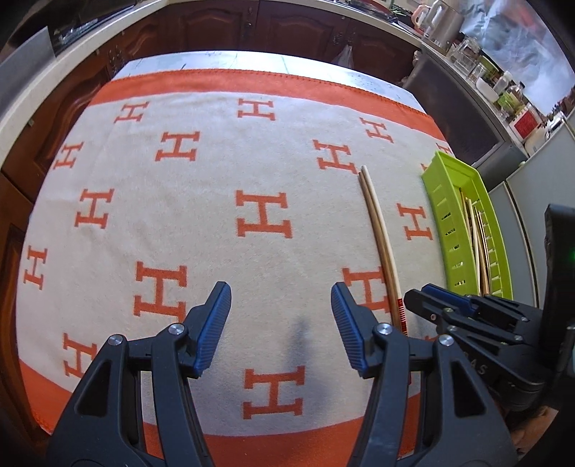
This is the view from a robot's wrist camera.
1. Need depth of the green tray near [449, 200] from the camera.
approx. 20.7 cm
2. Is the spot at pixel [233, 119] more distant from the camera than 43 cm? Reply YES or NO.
NO
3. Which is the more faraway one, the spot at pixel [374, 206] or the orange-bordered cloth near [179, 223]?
the spot at pixel [374, 206]
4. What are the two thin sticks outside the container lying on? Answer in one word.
Cloth
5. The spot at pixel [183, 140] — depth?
approx. 21.1 cm
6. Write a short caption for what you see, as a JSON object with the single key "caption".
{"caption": "Black gripper fingers above a patterned table with two thin sticks lying side by side"}
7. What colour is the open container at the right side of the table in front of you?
Bright yellow-green
